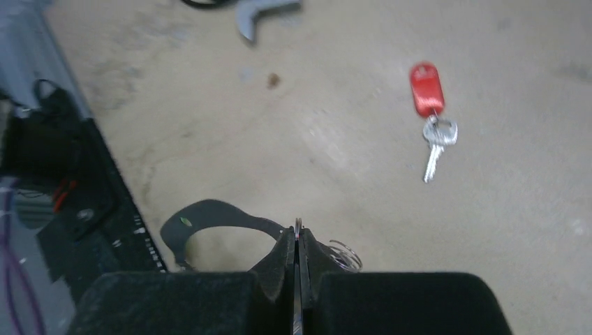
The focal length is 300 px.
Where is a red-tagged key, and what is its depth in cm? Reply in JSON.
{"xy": [426, 87], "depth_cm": 25.6}
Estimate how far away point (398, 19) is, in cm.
28.1
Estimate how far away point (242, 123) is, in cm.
31.0
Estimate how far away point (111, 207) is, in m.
0.33
